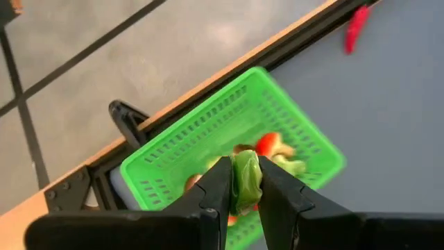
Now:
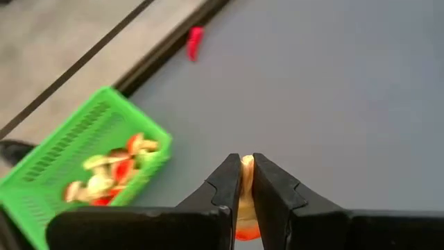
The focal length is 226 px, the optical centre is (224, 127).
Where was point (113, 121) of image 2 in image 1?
[241, 108]
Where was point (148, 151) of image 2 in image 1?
[284, 157]
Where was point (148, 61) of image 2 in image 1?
[292, 41]
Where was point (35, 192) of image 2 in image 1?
[151, 173]
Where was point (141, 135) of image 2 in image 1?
[279, 135]
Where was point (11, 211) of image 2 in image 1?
[139, 199]
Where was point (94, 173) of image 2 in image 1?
hidden
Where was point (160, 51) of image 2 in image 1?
[309, 31]
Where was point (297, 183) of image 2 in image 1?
on the gripper
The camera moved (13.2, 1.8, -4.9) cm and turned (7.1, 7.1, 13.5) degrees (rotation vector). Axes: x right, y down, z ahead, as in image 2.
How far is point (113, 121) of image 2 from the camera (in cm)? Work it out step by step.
In image 1: (241, 108)
Lens distortion: small
Corrected for the turn = (241, 108) rotated by (-7.1, -7.1, -13.5) degrees = (212, 136)
Disparity in x = 212 - 113 = 99 px
Pixels from centre = 212 - 224 = -12 px
Depth = (focal length * move right - pixels from centre * move ahead) / disparity = (226 * 13.2 - (-12) * (-4.9)) / 99 = (2983.2 - 58.8) / 99 = 2924.4 / 99 = 29.5 cm
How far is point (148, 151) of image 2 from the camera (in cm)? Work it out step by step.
In image 1: (284, 157)
Lens distortion: small
Corrected for the turn = (284, 157) rotated by (-7.1, -7.1, -13.5) degrees = (264, 173)
Disparity in x = 264 - 148 = 116 px
Pixels from centre = 264 - 224 = 40 px
Depth = (focal length * move right - pixels from centre * move ahead) / disparity = (226 * 13.2 - 40 * (-4.9)) / 116 = (2983.2 - (-196)) / 116 = 3179.2 / 116 = 27.4 cm
